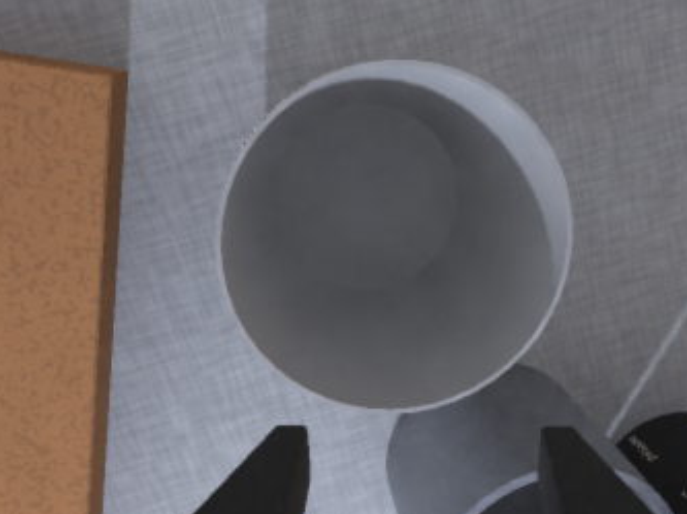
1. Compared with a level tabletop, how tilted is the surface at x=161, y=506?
0 degrees.
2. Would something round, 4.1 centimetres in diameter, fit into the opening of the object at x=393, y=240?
Yes.
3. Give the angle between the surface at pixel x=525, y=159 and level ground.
83 degrees.
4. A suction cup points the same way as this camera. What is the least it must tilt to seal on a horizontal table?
15 degrees.
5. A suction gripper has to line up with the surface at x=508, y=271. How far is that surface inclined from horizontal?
80 degrees.
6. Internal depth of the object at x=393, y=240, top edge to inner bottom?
6.9 centimetres.
